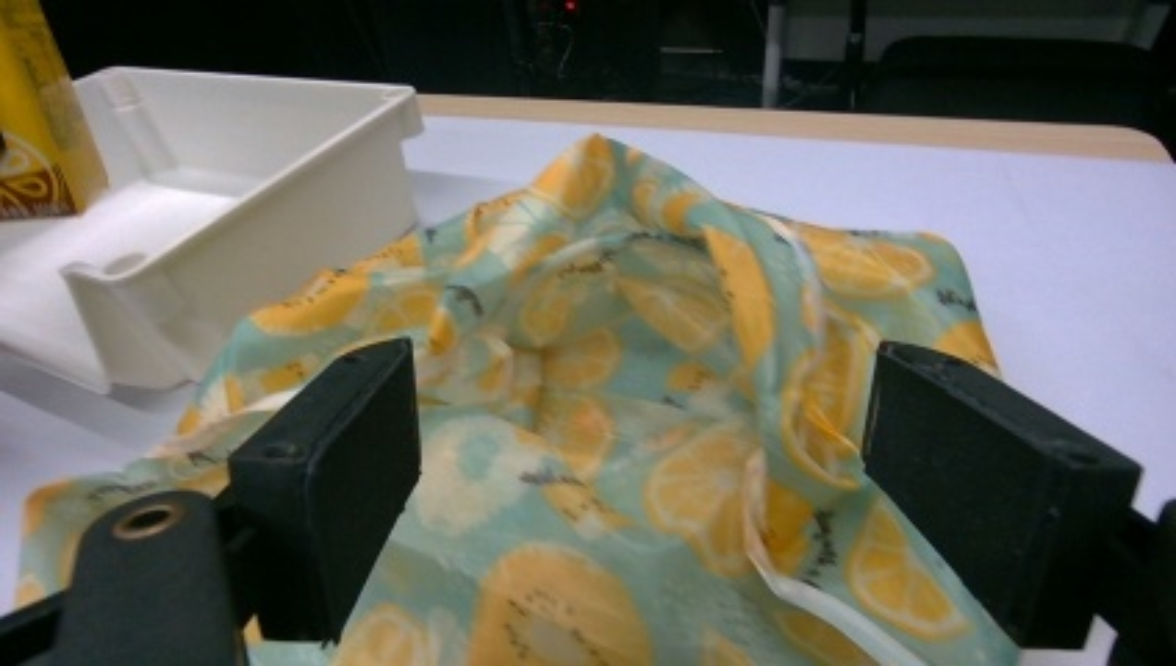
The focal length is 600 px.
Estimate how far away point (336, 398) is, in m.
0.08
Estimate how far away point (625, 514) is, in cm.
15.7
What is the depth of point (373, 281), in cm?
23.7
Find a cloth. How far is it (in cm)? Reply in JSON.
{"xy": [650, 520], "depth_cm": 16.1}
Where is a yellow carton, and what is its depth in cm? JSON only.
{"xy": [51, 159], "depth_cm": 23.9}
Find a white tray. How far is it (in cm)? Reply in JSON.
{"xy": [259, 192], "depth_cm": 26.8}
